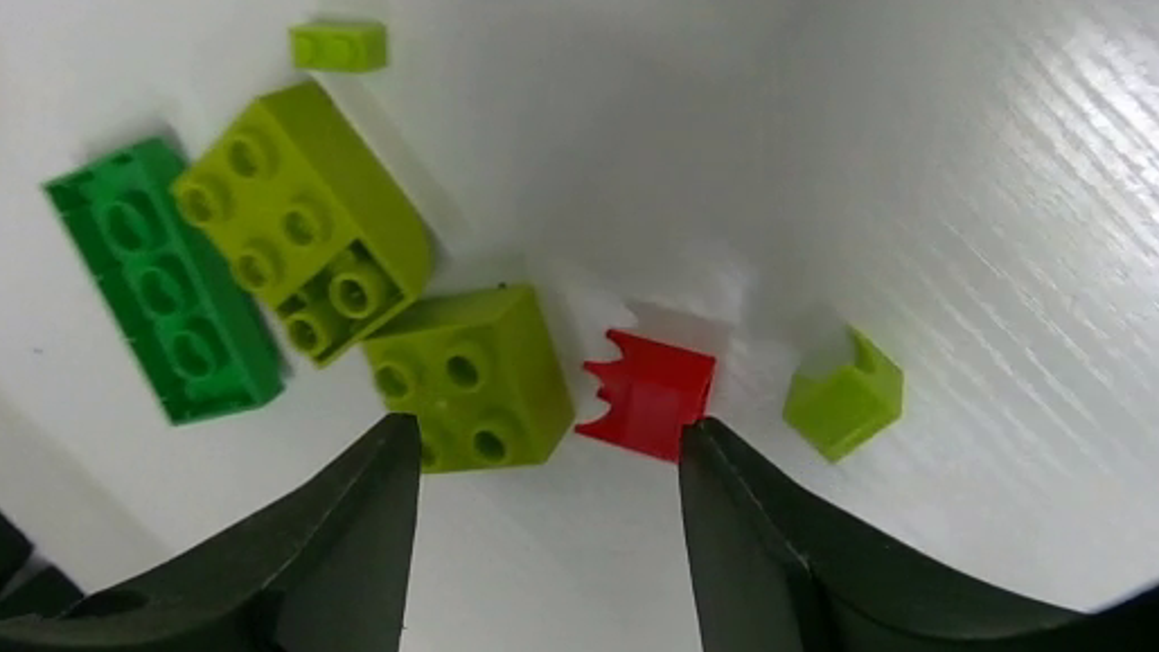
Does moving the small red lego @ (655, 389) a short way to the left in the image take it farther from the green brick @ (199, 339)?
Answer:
no
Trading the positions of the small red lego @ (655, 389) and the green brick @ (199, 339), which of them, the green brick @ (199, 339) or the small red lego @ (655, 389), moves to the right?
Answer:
the green brick
